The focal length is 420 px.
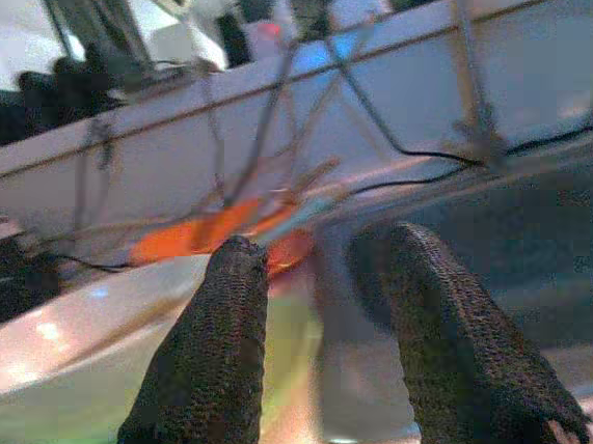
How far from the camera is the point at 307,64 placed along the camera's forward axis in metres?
0.573

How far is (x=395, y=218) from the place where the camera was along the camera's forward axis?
534 mm

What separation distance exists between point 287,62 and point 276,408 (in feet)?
1.536

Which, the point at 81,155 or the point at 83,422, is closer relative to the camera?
the point at 83,422

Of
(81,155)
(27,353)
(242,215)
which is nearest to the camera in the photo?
(27,353)

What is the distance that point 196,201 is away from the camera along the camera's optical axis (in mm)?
628

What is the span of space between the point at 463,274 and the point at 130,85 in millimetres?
569

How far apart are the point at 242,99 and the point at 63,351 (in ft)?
1.356

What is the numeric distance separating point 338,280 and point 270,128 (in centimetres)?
29.4

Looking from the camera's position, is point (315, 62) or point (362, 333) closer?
point (362, 333)

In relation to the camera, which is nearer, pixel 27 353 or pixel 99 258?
pixel 27 353

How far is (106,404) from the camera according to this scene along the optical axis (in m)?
0.192

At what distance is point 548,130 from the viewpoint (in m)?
0.603

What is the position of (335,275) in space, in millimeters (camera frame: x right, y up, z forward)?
(37, -50, 395)

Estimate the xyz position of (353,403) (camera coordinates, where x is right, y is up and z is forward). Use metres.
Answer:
(0.029, -0.092, 0.212)

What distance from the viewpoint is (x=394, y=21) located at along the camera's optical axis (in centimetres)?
55.3

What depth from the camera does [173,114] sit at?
23.54 inches

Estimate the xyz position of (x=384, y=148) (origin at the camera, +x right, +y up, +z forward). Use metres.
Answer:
(0.128, 0.106, 0.607)

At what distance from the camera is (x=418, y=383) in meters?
0.078

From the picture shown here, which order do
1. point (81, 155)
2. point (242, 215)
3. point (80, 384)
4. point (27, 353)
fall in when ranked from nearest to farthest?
point (80, 384), point (27, 353), point (242, 215), point (81, 155)

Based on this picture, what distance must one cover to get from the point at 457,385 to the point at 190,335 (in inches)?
1.66

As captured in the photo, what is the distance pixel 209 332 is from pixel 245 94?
0.558 metres

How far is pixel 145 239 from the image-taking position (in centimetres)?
49.5
